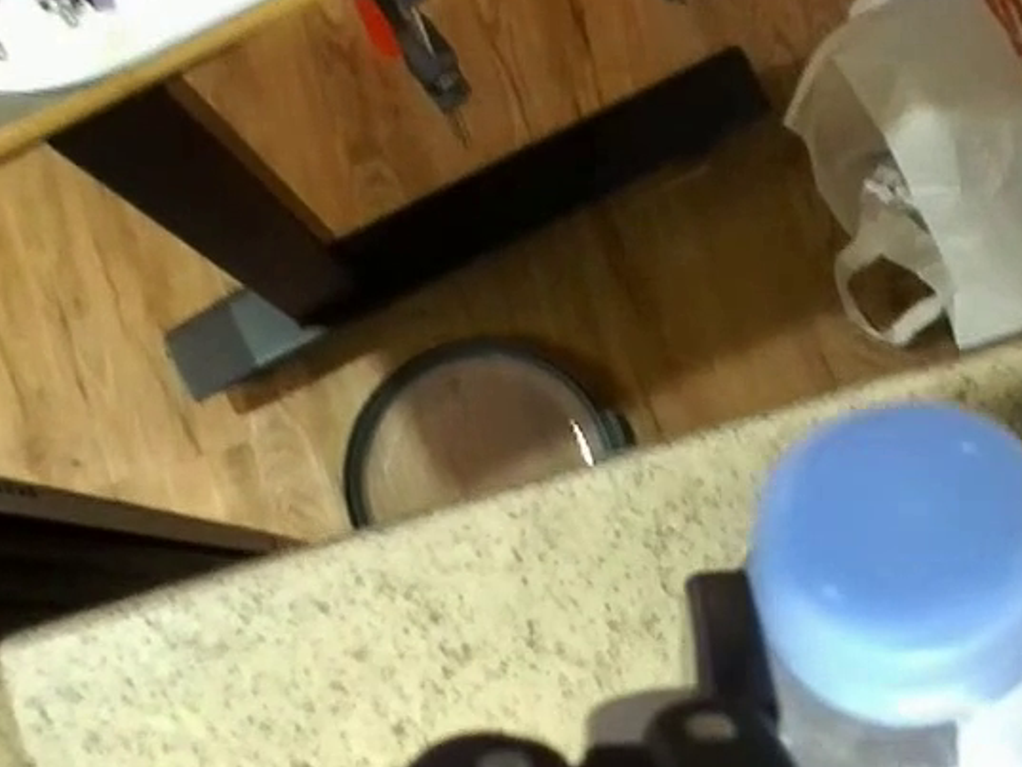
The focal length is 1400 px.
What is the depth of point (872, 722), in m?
0.147
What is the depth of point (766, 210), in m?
1.556
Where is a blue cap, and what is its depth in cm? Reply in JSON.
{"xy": [904, 552], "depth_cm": 14.2}
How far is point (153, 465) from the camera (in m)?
1.548
